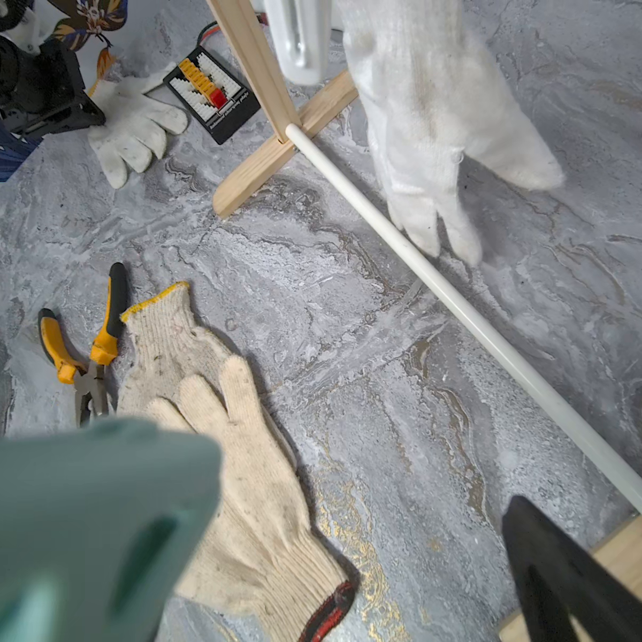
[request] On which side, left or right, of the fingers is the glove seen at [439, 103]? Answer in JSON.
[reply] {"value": "right"}
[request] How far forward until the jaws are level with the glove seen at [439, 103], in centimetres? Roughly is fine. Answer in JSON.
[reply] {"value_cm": 17}
